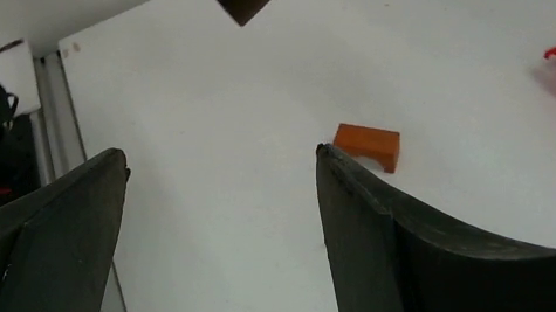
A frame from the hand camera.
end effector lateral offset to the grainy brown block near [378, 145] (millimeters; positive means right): 141
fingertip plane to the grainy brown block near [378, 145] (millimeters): 164
